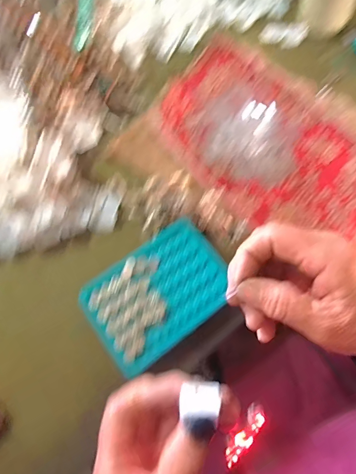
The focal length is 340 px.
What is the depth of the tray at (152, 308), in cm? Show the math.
Opposite edges: (101, 342), (222, 257)
True size ≈ 14.8 cm
Size in pixels = √((222 − 101)² + (342 − 257)²) = 148 px
Depth = focal length × true size / size in pixels = 340 × 14.8 / 148 = 34.0 cm
